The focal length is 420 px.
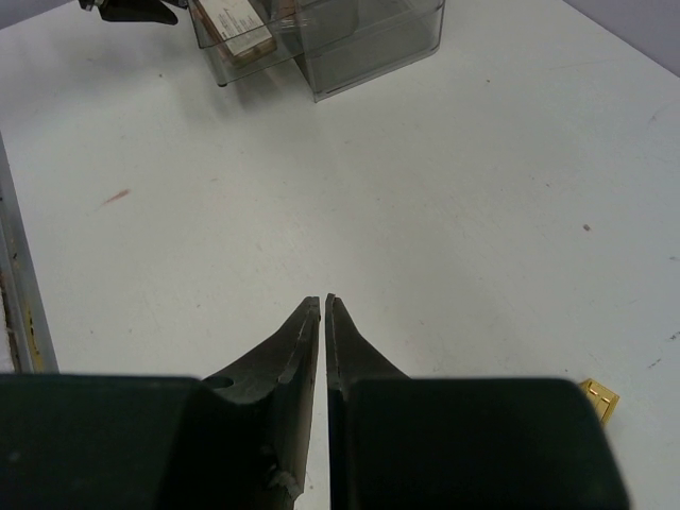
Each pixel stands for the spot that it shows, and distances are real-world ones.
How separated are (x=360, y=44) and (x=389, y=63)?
0.176 ft

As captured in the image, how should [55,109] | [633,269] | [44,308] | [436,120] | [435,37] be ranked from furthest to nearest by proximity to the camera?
[55,109], [435,37], [436,120], [44,308], [633,269]

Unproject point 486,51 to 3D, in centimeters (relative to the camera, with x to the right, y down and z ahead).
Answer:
(17.7, -25.5, 50.1)

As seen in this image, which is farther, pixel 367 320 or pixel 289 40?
pixel 289 40

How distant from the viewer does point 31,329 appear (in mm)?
394

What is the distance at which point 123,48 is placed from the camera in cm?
57.1

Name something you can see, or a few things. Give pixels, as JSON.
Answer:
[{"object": "tube", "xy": [599, 398]}, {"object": "clear box", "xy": [351, 41]}]

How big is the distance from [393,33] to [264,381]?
1.562ft

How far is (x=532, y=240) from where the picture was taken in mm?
383

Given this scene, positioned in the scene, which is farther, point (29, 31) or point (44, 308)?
point (29, 31)

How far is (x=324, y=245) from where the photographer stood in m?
0.40

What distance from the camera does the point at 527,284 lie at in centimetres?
36.5

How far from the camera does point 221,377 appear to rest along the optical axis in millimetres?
78

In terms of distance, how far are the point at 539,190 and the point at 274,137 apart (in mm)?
286

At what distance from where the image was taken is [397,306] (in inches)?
14.47

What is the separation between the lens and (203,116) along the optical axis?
0.50 meters

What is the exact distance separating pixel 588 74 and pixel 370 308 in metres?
0.37

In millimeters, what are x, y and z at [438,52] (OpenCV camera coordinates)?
(120, -257, 508)
